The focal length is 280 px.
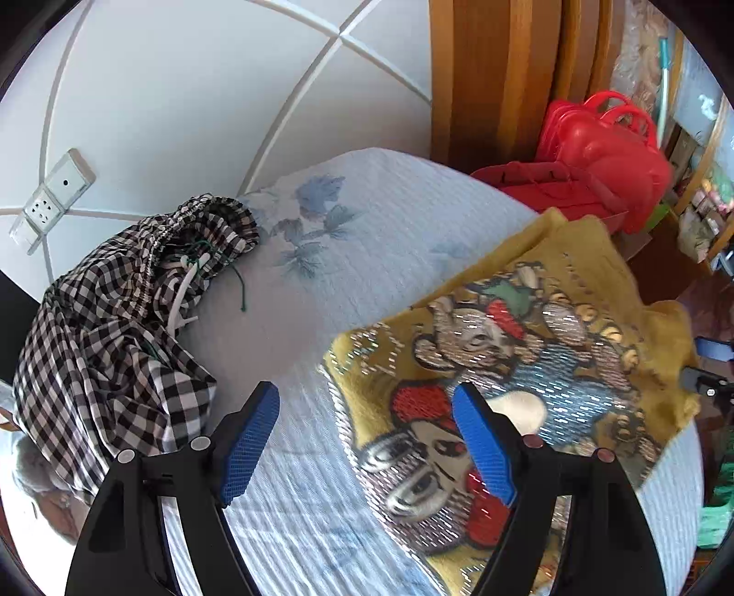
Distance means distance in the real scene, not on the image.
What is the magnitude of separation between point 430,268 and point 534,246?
8.6 cm

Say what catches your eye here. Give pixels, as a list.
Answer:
- crumpled black-and-white checked garment (115, 321)

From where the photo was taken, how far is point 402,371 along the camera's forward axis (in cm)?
14.3

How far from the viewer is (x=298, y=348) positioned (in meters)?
0.192

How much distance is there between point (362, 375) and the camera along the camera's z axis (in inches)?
5.33

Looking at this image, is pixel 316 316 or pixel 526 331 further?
pixel 316 316

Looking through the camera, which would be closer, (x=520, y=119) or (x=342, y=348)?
(x=342, y=348)

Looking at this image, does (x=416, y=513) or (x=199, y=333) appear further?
(x=199, y=333)

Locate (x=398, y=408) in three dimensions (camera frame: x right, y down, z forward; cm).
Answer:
(1.7, 4.7, 13.5)

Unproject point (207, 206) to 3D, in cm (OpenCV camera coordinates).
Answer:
(-13.9, -9.5, 21.2)

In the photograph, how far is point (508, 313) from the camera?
0.162 meters

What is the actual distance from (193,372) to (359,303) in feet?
0.423

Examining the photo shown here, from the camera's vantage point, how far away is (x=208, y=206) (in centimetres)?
21.3

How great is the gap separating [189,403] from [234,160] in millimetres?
422

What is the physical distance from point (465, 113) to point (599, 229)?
31.8 centimetres

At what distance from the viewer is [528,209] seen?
0.231 m

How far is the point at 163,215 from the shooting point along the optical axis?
0.739 ft

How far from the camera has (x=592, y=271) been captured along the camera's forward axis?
170mm
